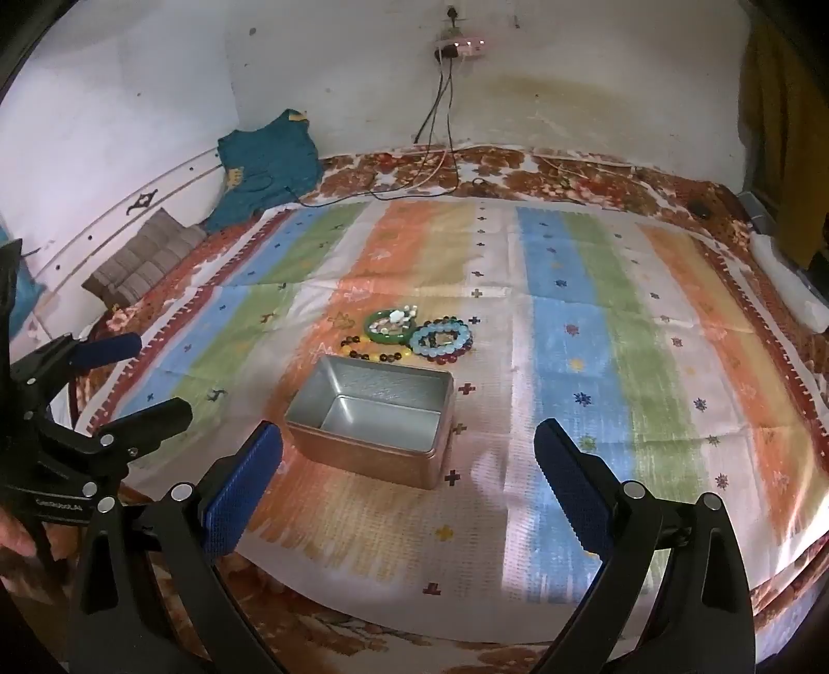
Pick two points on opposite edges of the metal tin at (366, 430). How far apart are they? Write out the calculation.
Real size: about 11.2 cm
Edge pixels: (360, 474), (376, 362)
Size in the image = sqrt((376 - 360)^2 + (474 - 362)^2) = 113 px
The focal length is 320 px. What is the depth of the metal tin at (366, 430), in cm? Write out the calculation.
Depth = focal length * real size / size in the image = 320 * 11.2 / 113 = 31.7 cm
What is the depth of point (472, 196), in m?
0.794
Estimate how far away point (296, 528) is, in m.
0.237
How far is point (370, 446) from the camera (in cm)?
24.8
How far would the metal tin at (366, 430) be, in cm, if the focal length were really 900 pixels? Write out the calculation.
Depth = focal length * real size / size in the image = 900 * 11.2 / 113 = 89.2 cm
